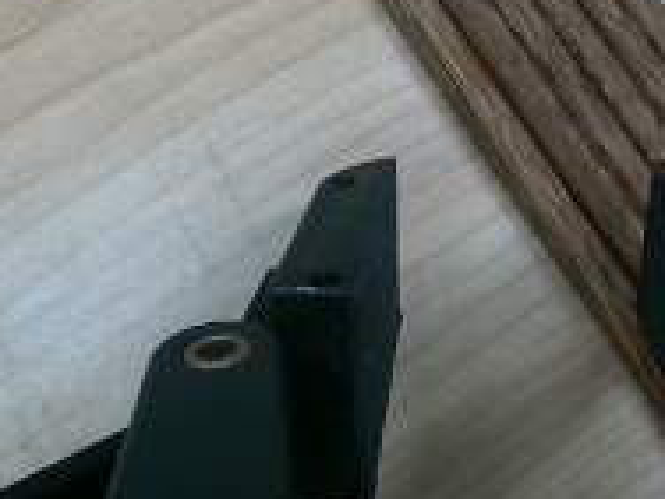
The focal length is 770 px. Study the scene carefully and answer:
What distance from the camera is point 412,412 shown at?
110 millimetres

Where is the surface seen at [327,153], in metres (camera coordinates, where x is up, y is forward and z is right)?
(0.015, 0.124, -0.001)

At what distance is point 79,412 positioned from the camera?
0.374 feet

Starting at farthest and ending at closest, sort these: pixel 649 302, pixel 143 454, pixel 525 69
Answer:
pixel 525 69
pixel 649 302
pixel 143 454

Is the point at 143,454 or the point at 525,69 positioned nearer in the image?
the point at 143,454

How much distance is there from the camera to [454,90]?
0.406 ft

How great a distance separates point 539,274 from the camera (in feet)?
0.377

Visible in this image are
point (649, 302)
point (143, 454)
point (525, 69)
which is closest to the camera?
point (143, 454)

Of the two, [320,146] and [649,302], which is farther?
[320,146]

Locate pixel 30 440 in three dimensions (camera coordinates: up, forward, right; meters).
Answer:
(-0.026, 0.113, -0.040)

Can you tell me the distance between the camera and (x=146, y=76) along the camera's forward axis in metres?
0.130

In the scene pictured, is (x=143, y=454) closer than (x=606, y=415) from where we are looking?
Yes

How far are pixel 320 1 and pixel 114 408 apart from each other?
73mm

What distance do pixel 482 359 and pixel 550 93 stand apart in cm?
4.4

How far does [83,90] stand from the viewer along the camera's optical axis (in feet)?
0.427

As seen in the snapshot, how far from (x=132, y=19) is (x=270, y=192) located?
0.040 meters

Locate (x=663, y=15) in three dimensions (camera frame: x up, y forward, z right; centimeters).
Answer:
(4.0, 12.3, 5.6)

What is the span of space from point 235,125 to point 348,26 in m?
0.026

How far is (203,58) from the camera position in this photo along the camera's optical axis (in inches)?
5.15

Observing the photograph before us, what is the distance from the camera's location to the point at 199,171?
124 millimetres

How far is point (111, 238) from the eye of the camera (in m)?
0.122

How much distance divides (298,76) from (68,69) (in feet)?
0.122
